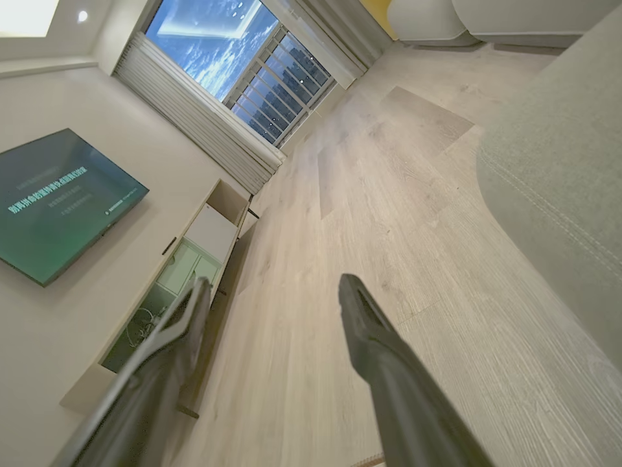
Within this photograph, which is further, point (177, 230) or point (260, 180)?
point (260, 180)

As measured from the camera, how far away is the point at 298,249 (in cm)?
165.3

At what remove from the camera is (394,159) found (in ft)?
4.78

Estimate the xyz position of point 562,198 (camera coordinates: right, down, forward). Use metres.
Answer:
(0.208, -0.029, 0.289)

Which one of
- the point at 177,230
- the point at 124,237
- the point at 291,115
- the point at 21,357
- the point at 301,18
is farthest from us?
the point at 291,115

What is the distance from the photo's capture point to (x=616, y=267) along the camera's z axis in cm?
25.6

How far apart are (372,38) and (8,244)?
3290 mm

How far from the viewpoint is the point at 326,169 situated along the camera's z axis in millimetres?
2168

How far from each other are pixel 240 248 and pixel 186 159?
124.3 cm

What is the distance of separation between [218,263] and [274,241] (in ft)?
1.23

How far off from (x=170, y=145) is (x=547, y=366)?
130.14 inches

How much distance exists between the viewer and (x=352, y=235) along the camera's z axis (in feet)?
4.27

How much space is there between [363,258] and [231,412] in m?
0.74

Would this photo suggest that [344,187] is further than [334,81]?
No

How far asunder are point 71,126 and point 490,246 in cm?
284.6

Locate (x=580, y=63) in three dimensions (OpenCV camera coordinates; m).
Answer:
(0.274, -0.173, 0.350)

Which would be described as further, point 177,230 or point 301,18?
point 301,18

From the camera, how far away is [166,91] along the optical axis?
3.26m

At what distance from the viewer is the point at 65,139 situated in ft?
6.53

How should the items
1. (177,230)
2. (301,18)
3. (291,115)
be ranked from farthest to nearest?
(291,115) > (301,18) > (177,230)

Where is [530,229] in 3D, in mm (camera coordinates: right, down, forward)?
(204, -3, 323)

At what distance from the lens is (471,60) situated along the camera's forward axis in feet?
4.88

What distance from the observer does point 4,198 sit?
4.676 feet
